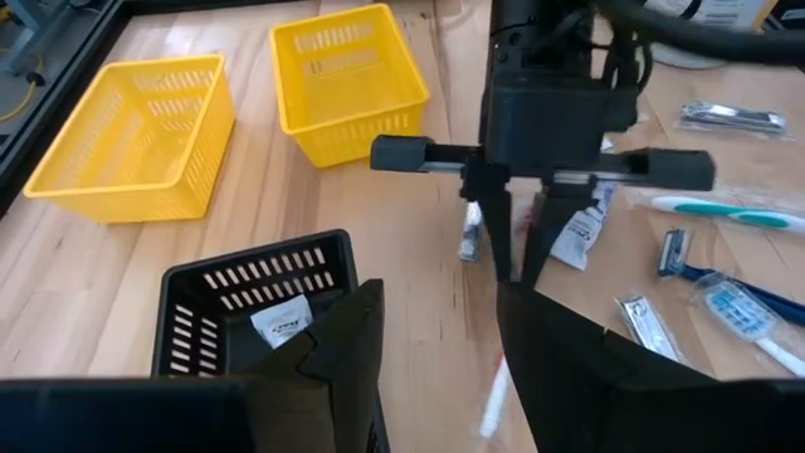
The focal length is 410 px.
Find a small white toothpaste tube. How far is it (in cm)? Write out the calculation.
Pixel: (283, 320)
Endpoints: (259, 334), (309, 308)
Size in the image = √((309 − 259)² + (334 − 308)²) = 56 px
Actual size ≈ 3.4 cm
Distance = focal length × actual size ÷ size in the image = 410 × 3.4 ÷ 56 = 24.9 cm
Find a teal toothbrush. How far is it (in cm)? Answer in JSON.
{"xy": [761, 218], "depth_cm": 28.3}
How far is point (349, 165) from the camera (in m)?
0.349
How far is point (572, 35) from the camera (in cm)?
19.7
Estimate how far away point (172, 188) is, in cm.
28.6
